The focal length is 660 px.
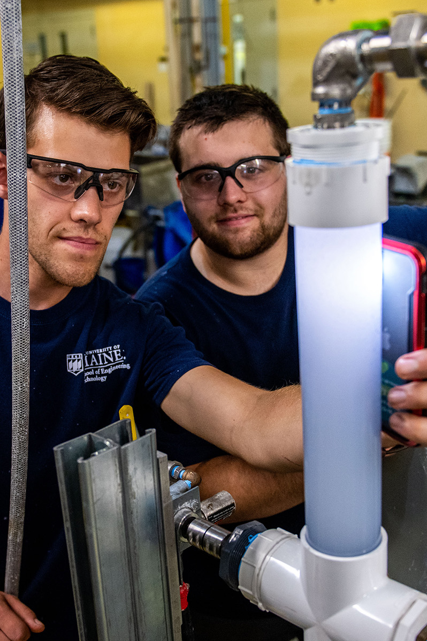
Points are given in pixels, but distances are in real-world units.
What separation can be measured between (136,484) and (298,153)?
0.31 m

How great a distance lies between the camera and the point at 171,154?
144 cm

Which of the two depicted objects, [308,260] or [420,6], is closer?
[308,260]

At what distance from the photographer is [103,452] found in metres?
0.54

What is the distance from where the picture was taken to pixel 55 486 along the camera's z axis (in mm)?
1103

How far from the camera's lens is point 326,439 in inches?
19.6

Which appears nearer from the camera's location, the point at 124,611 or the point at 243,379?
the point at 124,611

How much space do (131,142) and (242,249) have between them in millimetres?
308

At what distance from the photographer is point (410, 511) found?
33.7 inches

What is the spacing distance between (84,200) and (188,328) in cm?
36

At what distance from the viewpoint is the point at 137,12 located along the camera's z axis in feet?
19.1

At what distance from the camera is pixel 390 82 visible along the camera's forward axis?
443cm

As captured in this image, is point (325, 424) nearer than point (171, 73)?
Yes

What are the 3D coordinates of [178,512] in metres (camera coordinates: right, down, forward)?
(-0.04, 0.20, 0.68)

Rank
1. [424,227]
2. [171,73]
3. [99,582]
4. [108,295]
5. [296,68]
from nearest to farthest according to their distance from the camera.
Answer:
[99,582] < [108,295] < [424,227] < [171,73] < [296,68]

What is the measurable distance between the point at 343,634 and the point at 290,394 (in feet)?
1.28

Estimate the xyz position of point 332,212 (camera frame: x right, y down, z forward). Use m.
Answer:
(0.08, -0.07, 0.44)

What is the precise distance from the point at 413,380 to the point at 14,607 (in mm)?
621

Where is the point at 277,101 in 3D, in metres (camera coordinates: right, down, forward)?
(0.49, -1.69, 5.18)

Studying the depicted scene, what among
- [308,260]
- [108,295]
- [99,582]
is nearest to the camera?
[308,260]

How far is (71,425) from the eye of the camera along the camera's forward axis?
1090 mm

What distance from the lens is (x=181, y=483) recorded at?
2.29ft

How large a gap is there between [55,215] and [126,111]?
0.20 meters
